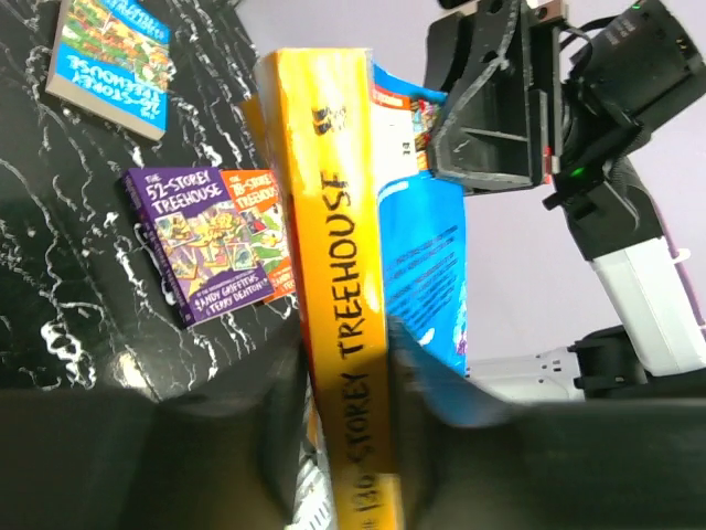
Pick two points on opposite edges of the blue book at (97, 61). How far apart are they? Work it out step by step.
Real size ≈ 15.0 cm
Endpoints: (53, 53), (169, 74)
Apparent size = sqrt((169 - 53)^2 + (74 - 53)^2) = 118 px
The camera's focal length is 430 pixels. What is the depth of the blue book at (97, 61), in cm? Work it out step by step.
Depth = focal length * real size / apparent size = 430 * 15.0 / 118 = 54.7 cm
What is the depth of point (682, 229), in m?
0.670
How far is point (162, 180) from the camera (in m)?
0.527
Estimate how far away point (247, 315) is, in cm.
58.3
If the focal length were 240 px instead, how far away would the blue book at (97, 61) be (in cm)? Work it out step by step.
Depth = focal length * real size / apparent size = 240 * 15.0 / 118 = 30.5 cm
